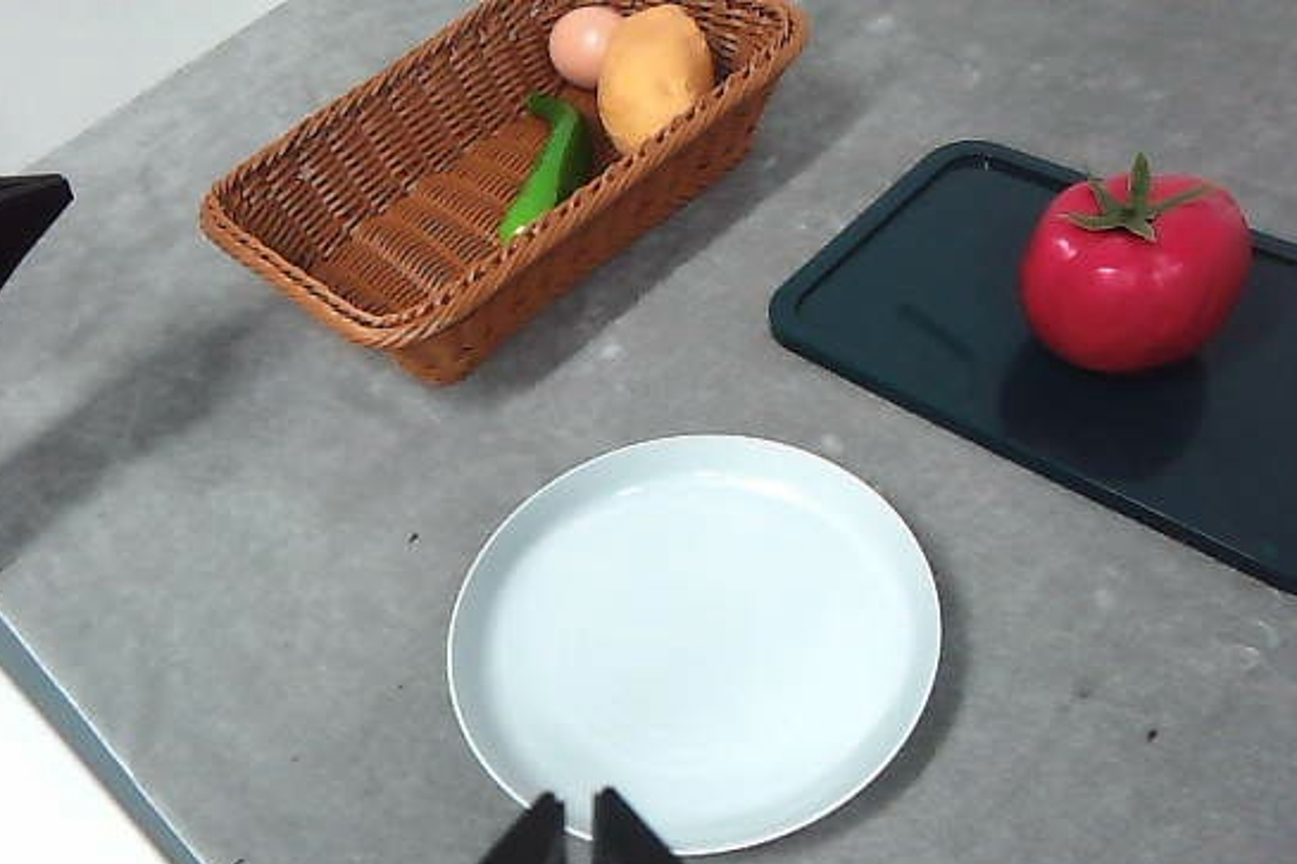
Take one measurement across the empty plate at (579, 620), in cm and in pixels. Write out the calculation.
Physical size ≈ 18.4 cm
Edges: (468, 568), (923, 708)
Apparent size = sqrt((923 - 468)^2 + (708 - 568)^2) = 476 px
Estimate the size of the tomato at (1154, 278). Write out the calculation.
Physical size ≈ 7.7 cm
Edges: (1033, 232), (1231, 307)
Apparent size = sqrt((1231 - 1033)^2 + (307 - 232)^2) = 212 px
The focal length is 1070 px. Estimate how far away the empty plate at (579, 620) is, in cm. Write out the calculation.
Distance from the camera = focal length * physical size / apparent size = 1070 * 18.4 / 476 = 41.4 cm
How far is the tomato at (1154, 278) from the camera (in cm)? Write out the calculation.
Distance from the camera = focal length * physical size / apparent size = 1070 * 7.7 / 212 = 38.9 cm
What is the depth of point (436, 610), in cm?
45.2
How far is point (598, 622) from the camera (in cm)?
42.7
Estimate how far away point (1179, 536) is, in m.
0.398
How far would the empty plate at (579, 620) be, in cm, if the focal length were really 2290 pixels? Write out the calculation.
Distance from the camera = focal length * physical size / apparent size = 2290 * 18.4 / 476 = 88.5 cm
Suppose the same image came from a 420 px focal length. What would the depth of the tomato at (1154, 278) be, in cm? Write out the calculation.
Distance from the camera = focal length * physical size / apparent size = 420 * 7.7 / 212 = 15.3 cm
